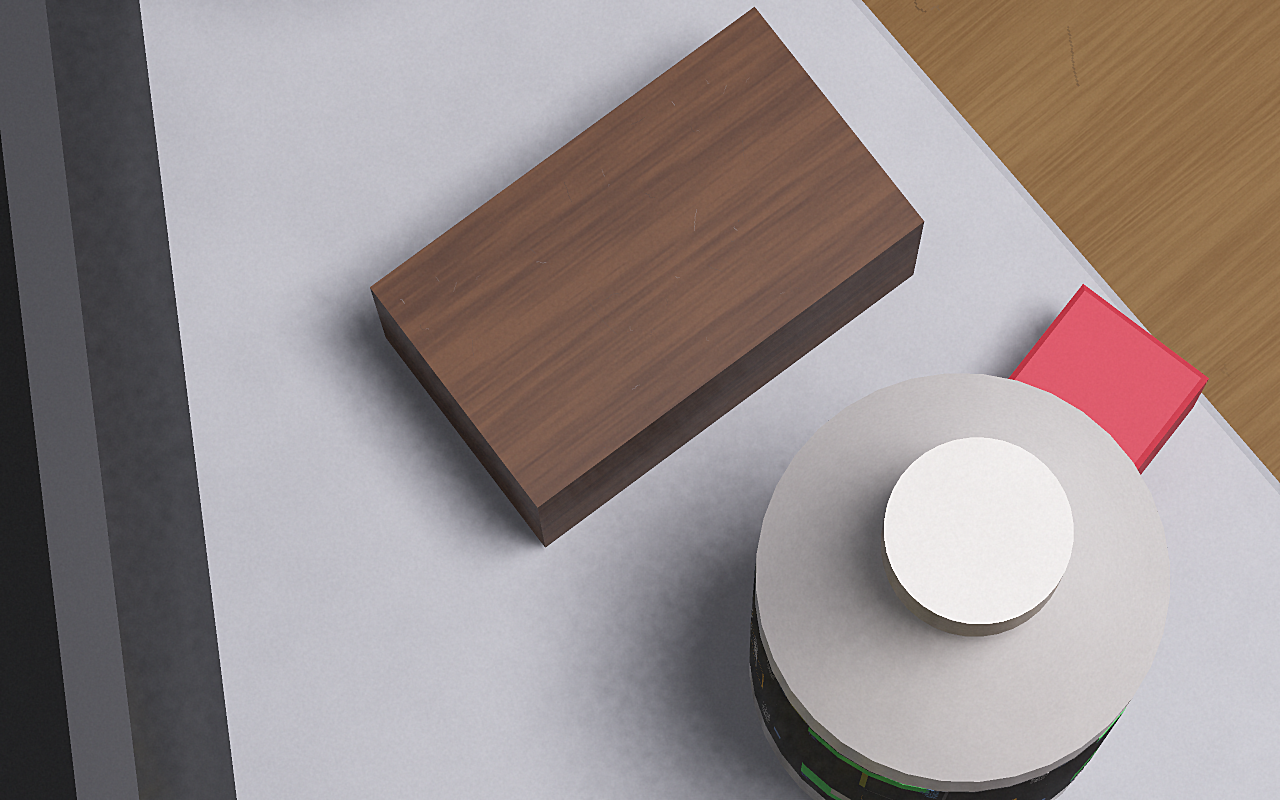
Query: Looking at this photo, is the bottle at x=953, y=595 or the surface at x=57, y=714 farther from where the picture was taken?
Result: I'd go with the surface at x=57, y=714.
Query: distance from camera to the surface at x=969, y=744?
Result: Estimated at 73.9 centimeters.
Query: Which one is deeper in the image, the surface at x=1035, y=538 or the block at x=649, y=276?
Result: That would be the block at x=649, y=276.
